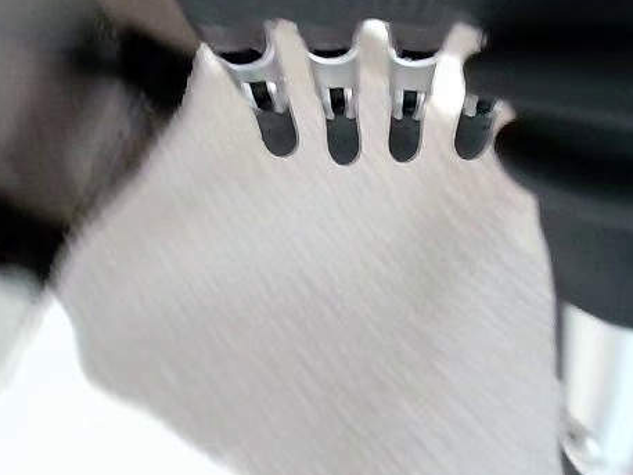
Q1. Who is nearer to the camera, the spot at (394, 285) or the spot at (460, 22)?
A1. The spot at (460, 22).

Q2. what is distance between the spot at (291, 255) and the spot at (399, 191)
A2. 92 mm.

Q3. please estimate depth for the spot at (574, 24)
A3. 55 mm.

